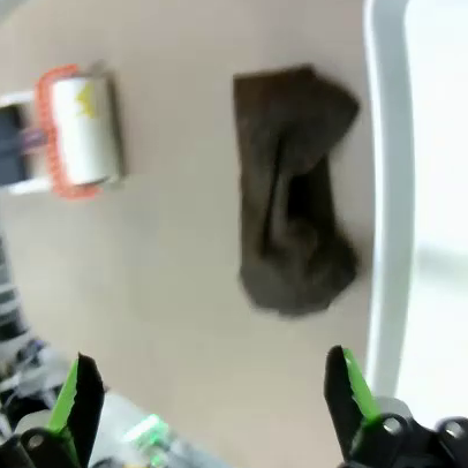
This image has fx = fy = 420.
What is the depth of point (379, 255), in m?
0.23
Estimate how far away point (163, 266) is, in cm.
42.6
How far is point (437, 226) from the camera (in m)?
0.22
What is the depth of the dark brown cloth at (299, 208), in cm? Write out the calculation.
Real size ≈ 16.6 cm
Opposite edges: (294, 67), (304, 315)
Apparent size = √((304 − 294)² + (315 − 67)²) = 248 px
Distance = focal length × real size ÷ apparent size = 420 × 16.6 ÷ 248 = 28.1 cm
